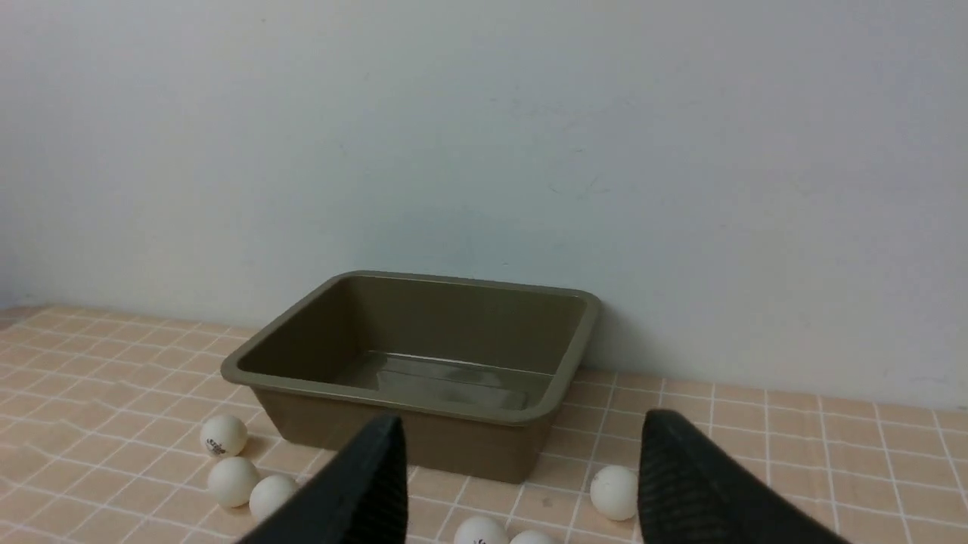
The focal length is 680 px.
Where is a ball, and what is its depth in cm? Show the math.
Pixel: (233, 477)
Edges: (211, 470), (251, 491)
Apparent span = √((251 − 211)² + (491 − 470)²) = 45 px
Actual span ≈ 3.7 cm
Depth = focal length × actual span / apparent span = 680 × 3.7 / 45 = 55.9 cm
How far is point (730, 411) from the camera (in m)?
0.650
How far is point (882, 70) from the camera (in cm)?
53.3
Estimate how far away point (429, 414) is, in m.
0.542
